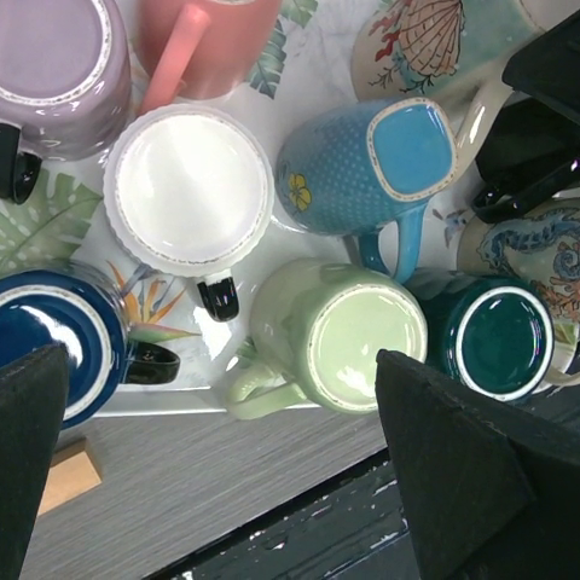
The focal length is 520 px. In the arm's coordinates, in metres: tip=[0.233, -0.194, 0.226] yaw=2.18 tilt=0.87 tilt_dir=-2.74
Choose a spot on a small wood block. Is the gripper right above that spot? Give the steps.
Small wood block: at (70, 474)
Spot straight below the gripper: (154, 311)
Offset right in the image ≈ -0.055 m
Offset up in the image ≈ -0.100 m
Image right, in the arm's axes = (cos(yaw), sin(yaw)) = (cos(2.18), sin(2.18)) = (-0.572, 0.820)
Image up, in the arm's axes = (-sin(yaw), cos(yaw)) = (-0.820, -0.572)
Move = offset right × image right + offset up × image up = -0.055 × (-0.572, 0.820) + (-0.100) × (-0.820, -0.572) = (0.113, 0.012) m
Goal = tip + move = (0.233, -0.194) + (0.113, 0.012) = (0.346, -0.182) m
Length of the move = √(0.113² + 0.012²) = 0.114 m
Lined up (within 0.02 m)? 0.114 ≥ 0.02, so no
